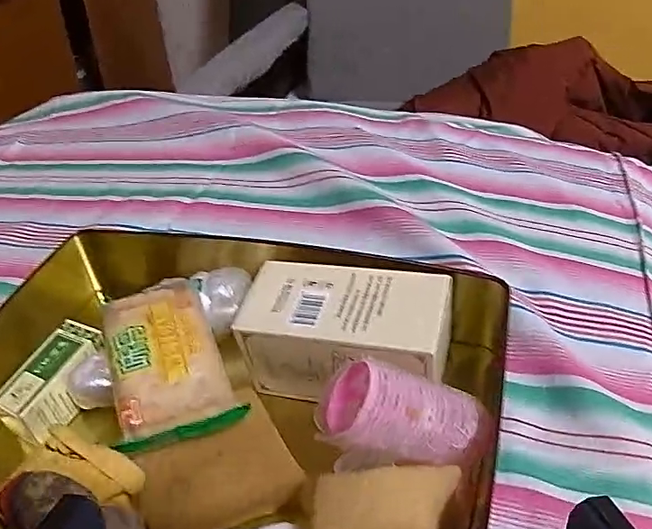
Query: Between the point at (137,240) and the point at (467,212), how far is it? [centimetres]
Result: Roughly 21.9 cm.
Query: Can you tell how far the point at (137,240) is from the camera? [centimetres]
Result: The point at (137,240) sits about 32.4 cm away.
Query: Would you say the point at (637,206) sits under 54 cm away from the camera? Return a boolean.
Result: True
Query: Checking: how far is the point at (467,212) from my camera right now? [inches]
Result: I'd estimate 14.9 in.
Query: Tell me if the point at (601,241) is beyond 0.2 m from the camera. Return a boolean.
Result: True
